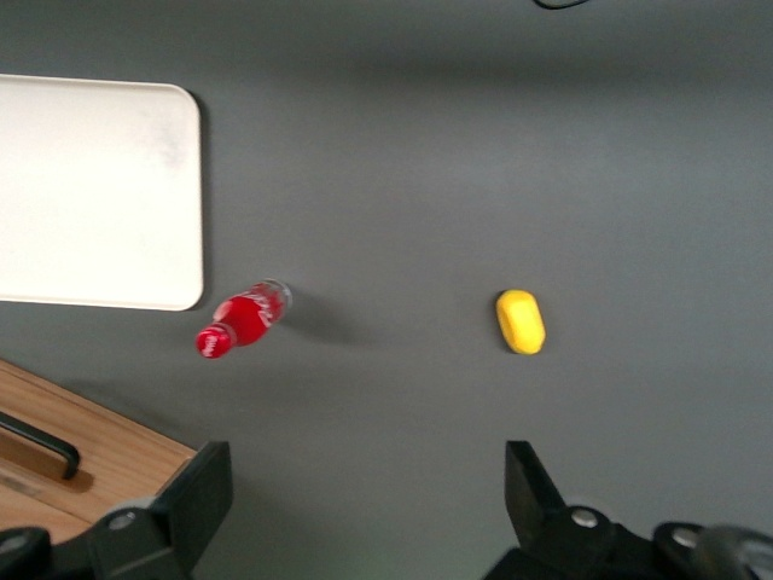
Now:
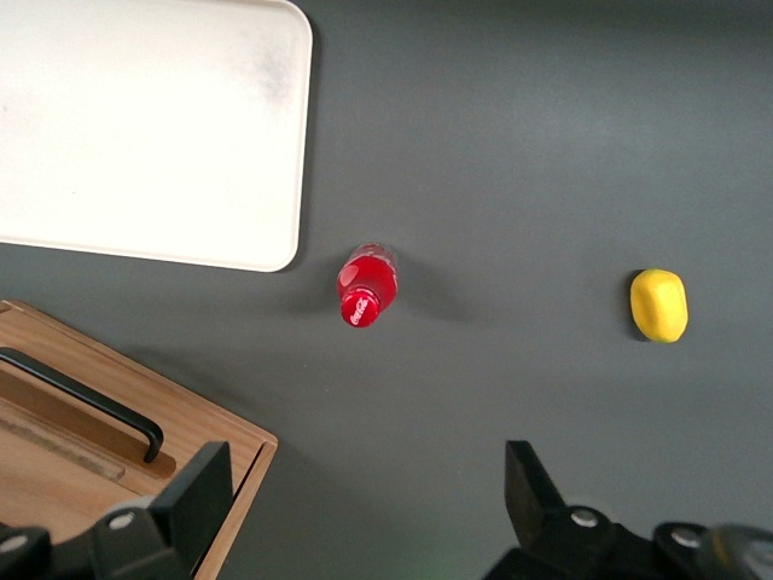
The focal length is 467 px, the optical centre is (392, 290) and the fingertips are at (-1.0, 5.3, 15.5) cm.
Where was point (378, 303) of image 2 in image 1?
[231, 338]
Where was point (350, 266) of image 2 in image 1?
[224, 305]
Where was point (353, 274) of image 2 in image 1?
[224, 313]
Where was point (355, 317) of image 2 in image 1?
[207, 350]
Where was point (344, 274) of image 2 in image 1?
[218, 313]
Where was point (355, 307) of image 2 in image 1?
[205, 343]
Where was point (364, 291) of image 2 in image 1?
[214, 329]
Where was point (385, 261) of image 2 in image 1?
[255, 300]
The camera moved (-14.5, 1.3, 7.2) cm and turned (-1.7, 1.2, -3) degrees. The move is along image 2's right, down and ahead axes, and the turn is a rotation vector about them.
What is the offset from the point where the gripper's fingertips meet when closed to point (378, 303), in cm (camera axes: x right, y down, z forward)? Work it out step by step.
Match in image 1: (231, 338)
Lens distortion: small
Without the rotation = (231, 338) rotated by (1.7, -1.2, 3) degrees = (218, 316)
Disparity in x = 218 - 378 = -160 px
Pixels from centre = 218 - 392 = -174 px
Depth = (focal length * move right - pixels from centre * move ahead) / disparity = (467 * (-14.5) - (-174) * 7.2) / (-160) = (-6771.5 - (-1252.8)) / (-160) = -5518.7 / (-160) = 34.5 cm
Right of the camera = (x - centre x) * depth / focal length = (378 - 392) * 34.5 / 467 = -1.0 cm
Down from the camera = (y - centre y) * depth / focal length = (303 - 290) * 34.5 / 467 = 1.0 cm
From the fingertips = (right, down, depth) - fingertips = (-1.0, 1.0, 34.5) - (-1.0, 5.3, 15.5) = (0.0, -4.3, 19.0) cm
Between the fingers? no
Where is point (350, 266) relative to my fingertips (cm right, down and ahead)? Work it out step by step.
Match in image 1: (224, 305)
Lens distortion: small
Without the rotation = (224, 305) rotated by (1.7, -1.2, 3) degrees = (213, 282)
Disparity in x = 213 - 350 = -137 px
Pixels from centre = 213 - 392 = -179 px
Depth = (focal length * move right - pixels from centre * move ahead) / disparity = (467 * (-14.5) - (-179) * 7.2) / (-137) = (-6771.5 - (-1288.8)) / (-137) = -5482.7 / (-137) = 40.0 cm
Right of the camera = (x - centre x) * depth / focal length = (350 - 392) * 40.0 / 467 = -3.6 cm
Down from the camera = (y - centre y) * depth / focal length = (266 - 290) * 40.0 / 467 = -2.1 cm
From the fingertips = (right, down, depth) - fingertips = (-3.6, -2.1, 40.0) - (-1.0, 5.3, 15.5) = (-2.6, -7.4, 24.5) cm
Between the fingers? no
